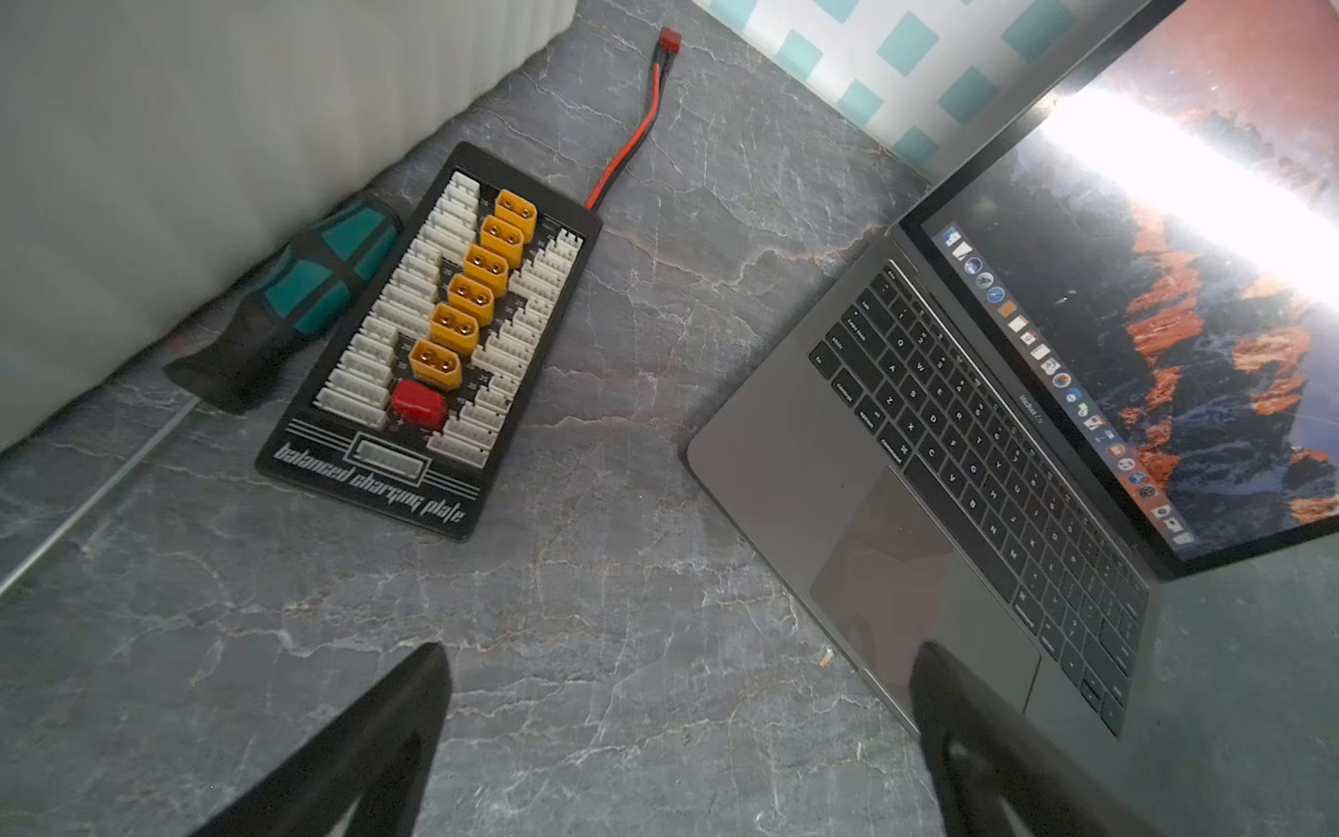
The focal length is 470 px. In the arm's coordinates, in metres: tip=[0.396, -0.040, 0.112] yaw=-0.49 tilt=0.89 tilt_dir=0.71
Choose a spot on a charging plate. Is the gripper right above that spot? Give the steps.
Charging plate: at (434, 340)
Spot straight below the gripper: (571, 629)
Offset right in the picture ≈ -0.062 m
Offset up in the picture ≈ 0.094 m
Picture right, in the arm's axes = (cos(yaw), sin(yaw)) = (cos(-0.49), sin(-0.49)) = (0.882, -0.471)
Picture up, in the arm's axes = (-sin(yaw), cos(yaw)) = (0.471, 0.882)
Move = offset right * picture right + offset up * picture up = -0.062 * (0.882, -0.471) + 0.094 * (0.471, 0.882) = (-0.010, 0.112) m
Goal = tip + move = (0.396, -0.040) + (-0.010, 0.112) = (0.386, 0.072) m
Distance to move = sqrt((-0.010)^2 + 0.112^2) = 0.112 m
Lined up (within 0.02 m)? 0.112 >= 0.02, so no
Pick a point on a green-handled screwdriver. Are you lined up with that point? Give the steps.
Green-handled screwdriver: at (291, 303)
Spot straight below the gripper: (571, 629)
Offset right in the picture ≈ -0.105 m
Offset up in the picture ≈ 0.097 m
Picture right, in the arm's axes = (cos(yaw), sin(yaw)) = (cos(-0.49), sin(-0.49)) = (0.882, -0.471)
Picture up, in the arm's axes = (-sin(yaw), cos(yaw)) = (0.471, 0.882)
Move = offset right * picture right + offset up * picture up = -0.105 * (0.882, -0.471) + 0.097 * (0.471, 0.882) = (-0.047, 0.135) m
Goal = tip + move = (0.396, -0.040) + (-0.047, 0.135) = (0.349, 0.095) m
Distance to move = sqrt((-0.047)^2 + 0.135^2) = 0.143 m
Lined up (within 0.02 m)? 0.143 >= 0.02, so no
